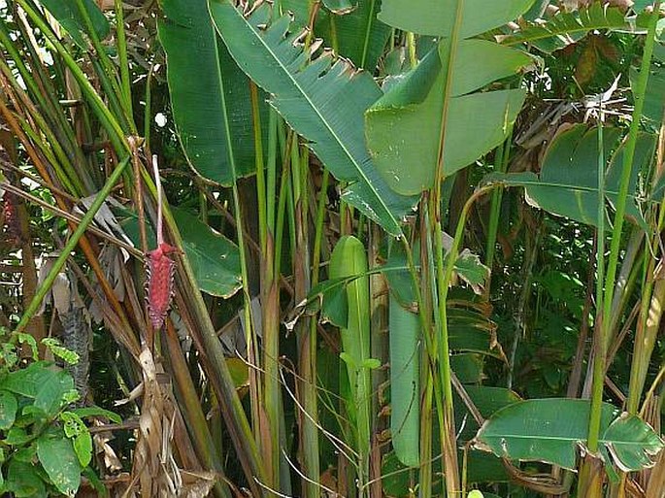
The large broad green leaf at [566, 433] lies at roughly 4.60 m from the camera.
The distance of the large broad green leaf at [566, 433] from the slender bamboo-like stalk at [70, 245] is about 1.95 m.
The range from the camera to the slender bamboo-like stalk at [70, 245] is 4.44 m.
Relative to the camera, the surface at [467, 351] is deeper than the surface at [407, 9] by 1.27 m.
Seen from the camera, the surface at [180, 372] lies at a depth of 5.01 m.
In camera coordinates, the surface at [244, 89] has a depth of 5.02 m.
The direct distance between the surface at [407, 9] and the surface at [244, 89] works out to 1.21 m.
The estimated distance from the surface at [467, 351] to the surface at [180, 372] is 1.22 m.
